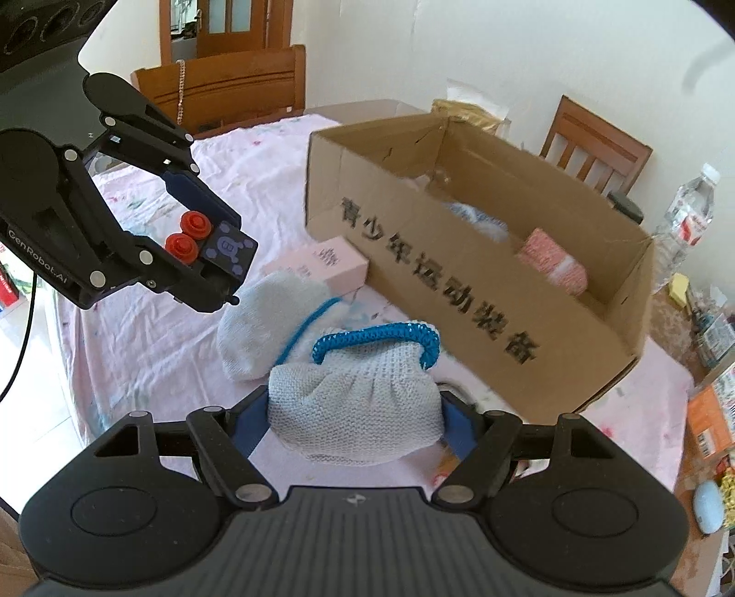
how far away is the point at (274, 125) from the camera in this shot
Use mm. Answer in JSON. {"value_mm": 517}
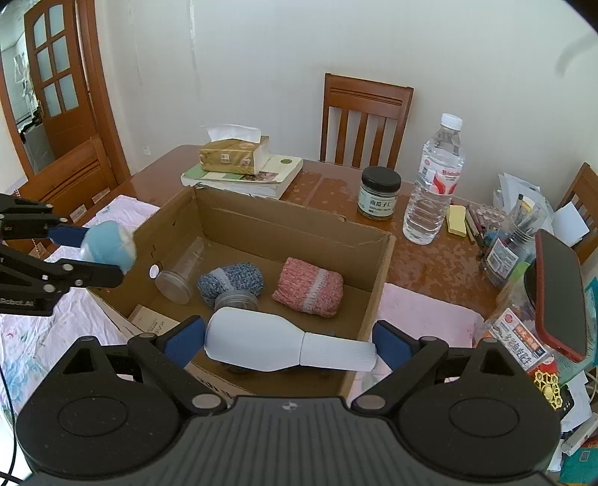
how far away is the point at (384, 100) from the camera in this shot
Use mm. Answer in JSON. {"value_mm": 975}
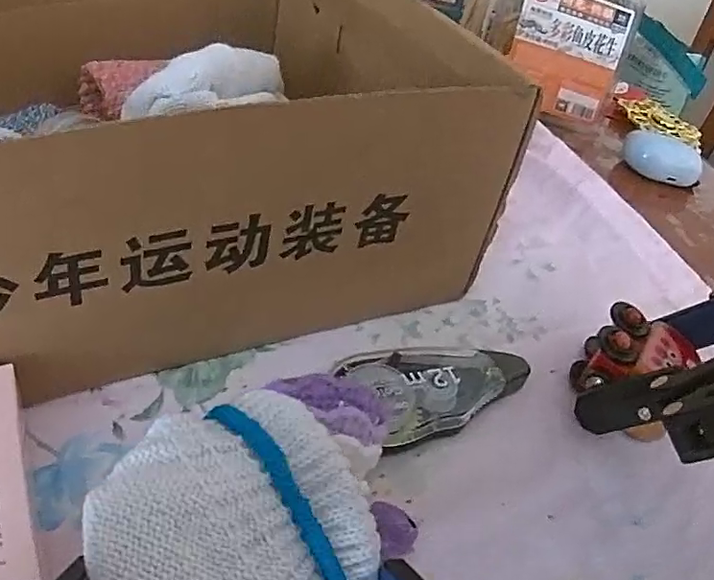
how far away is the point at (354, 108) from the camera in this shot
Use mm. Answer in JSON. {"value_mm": 216}
